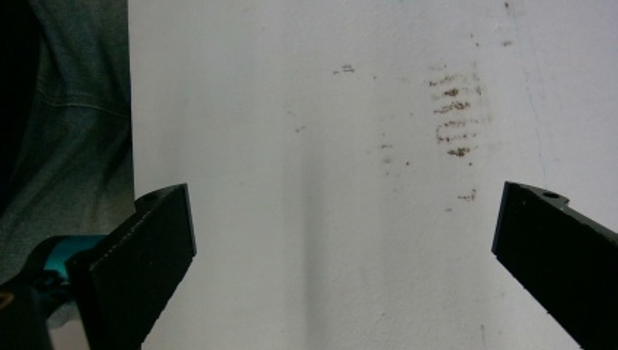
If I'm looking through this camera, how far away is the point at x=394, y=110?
~0.238 meters
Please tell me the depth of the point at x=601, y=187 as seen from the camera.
~0.235 meters
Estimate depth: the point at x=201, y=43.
~0.240 meters
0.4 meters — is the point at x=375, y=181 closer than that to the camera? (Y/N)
Y
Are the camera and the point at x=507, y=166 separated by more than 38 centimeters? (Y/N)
N
